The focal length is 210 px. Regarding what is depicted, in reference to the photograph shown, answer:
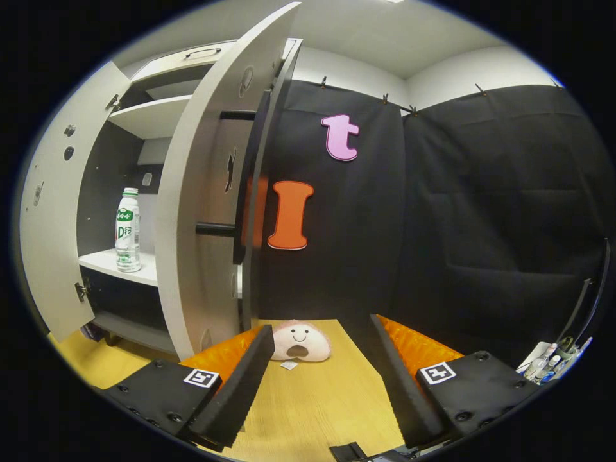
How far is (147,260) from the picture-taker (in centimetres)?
46.5

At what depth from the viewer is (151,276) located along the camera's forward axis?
1.110ft

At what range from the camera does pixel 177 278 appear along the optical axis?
4.30 inches

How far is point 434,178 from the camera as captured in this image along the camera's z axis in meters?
0.907

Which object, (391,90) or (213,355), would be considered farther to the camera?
(391,90)

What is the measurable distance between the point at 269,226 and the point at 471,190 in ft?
3.119

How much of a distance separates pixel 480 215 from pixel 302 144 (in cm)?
92.3

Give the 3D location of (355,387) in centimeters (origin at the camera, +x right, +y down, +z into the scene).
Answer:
(13.8, 53.5, 43.7)

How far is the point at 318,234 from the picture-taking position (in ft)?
3.185

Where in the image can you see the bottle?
(127,231)

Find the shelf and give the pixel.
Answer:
(117, 263)

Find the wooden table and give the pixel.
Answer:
(322, 398)

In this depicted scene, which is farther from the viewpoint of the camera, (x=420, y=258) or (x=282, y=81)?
(x=420, y=258)

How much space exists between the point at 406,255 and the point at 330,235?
1.475 feet

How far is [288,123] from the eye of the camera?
914 mm

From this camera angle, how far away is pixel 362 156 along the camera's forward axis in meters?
1.028

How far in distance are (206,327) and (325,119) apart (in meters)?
1.140

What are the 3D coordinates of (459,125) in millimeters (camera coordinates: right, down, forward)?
(793, -650, 732)

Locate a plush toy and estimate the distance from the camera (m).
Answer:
[299,341], 0.586 m

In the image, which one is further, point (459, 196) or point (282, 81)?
point (459, 196)

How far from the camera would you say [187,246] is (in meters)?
0.127
